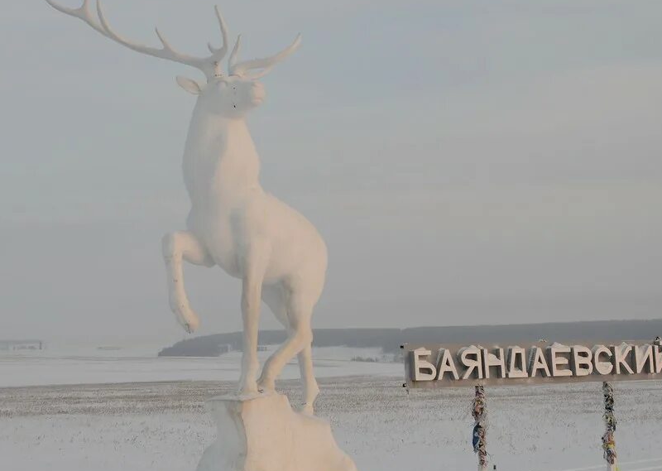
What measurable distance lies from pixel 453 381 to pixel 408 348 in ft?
2.41

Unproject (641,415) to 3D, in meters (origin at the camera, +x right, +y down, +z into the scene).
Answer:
(8.36, 4.84, 24.95)

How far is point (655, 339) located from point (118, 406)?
74.4 ft

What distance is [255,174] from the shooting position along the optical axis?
955 centimetres

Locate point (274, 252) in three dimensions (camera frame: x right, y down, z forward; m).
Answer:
(-0.57, 0.18, 9.52)

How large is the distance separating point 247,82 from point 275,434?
3.45 metres

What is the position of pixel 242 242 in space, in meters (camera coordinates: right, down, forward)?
(-0.86, 0.07, 9.19)

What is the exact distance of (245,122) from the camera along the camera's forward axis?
963 cm

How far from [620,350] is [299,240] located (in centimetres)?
561

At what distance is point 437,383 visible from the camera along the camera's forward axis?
39.1 ft

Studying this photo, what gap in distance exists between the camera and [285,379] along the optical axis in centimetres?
4918

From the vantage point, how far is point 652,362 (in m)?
13.2

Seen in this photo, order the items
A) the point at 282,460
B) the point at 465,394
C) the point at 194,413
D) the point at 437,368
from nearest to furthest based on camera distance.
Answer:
the point at 282,460, the point at 437,368, the point at 194,413, the point at 465,394

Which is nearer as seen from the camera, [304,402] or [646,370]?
[304,402]

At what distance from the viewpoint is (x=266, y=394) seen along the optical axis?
367 inches

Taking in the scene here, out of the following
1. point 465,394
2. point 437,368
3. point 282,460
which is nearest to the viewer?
point 282,460

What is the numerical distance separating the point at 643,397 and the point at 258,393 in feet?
83.9

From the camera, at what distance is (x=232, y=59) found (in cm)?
973

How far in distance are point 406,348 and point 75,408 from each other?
71.5 ft

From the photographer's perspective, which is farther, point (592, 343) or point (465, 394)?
point (465, 394)

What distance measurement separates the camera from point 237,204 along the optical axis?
9244 mm

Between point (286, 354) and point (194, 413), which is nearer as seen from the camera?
point (286, 354)

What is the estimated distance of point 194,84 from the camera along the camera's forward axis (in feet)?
31.5
